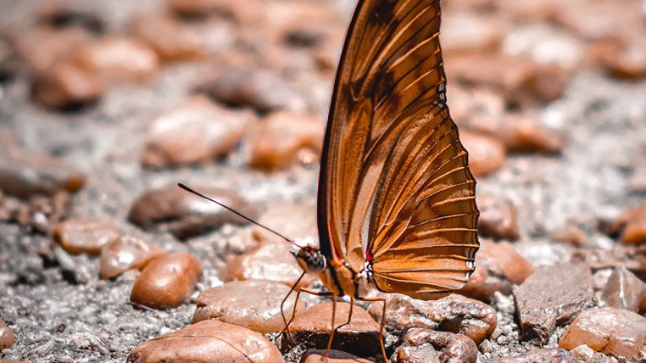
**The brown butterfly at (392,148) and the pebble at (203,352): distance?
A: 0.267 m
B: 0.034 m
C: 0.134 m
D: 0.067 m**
B

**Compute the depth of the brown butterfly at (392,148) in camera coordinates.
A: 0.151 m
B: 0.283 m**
A

